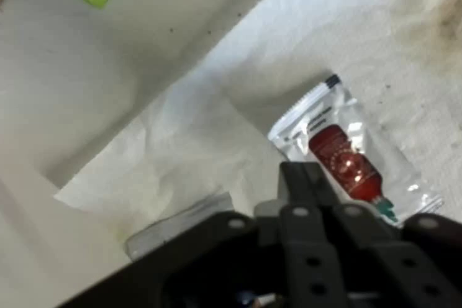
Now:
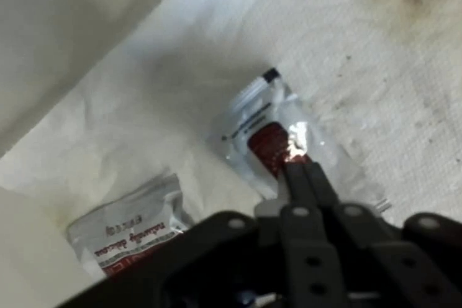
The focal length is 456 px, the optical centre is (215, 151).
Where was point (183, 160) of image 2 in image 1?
[235, 180]
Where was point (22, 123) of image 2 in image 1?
[87, 149]
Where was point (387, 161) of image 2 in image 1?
[425, 179]
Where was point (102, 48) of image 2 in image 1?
[162, 81]
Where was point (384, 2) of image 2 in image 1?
[420, 37]
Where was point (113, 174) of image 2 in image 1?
[170, 193]
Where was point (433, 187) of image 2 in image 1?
out of view
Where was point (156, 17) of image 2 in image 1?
[212, 54]
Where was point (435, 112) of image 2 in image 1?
out of view
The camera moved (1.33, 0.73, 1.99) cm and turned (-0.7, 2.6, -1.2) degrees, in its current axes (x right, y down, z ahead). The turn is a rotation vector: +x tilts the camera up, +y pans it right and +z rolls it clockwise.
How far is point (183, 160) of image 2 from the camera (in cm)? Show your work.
Match in image 1: (235, 180)
Lens distortion: small
With the camera's turn undone = (235, 180) rotated by (0.7, -2.6, 1.2) degrees = (214, 175)
Parallax in x = 214 − 183 = 31 px
Pixels from centre = 214 − 215 = -1 px
Depth = (focal length × move right − pixels from centre × move ahead) ÷ parallax = (456 × 1.33 − (-1) × 1.99) ÷ 31 = (606.48 − (-1.99)) ÷ 31 = 608.47 ÷ 31 = 19.6 cm
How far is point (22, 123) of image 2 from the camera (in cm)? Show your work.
Match in image 1: (87, 149)
Lens distortion: small
With the camera's turn undone = (87, 149) rotated by (0.7, -2.6, 1.2) degrees = (64, 140)
Parallax in x = 64 − 22 = 42 px
Pixels from centre = 64 − 215 = -151 px
Depth = (focal length × move right − pixels from centre × move ahead) ÷ parallax = (456 × 1.33 − (-151) × 1.99) ÷ 42 = (606.48 − (-300.49)) ÷ 42 = 906.97 ÷ 42 = 21.6 cm
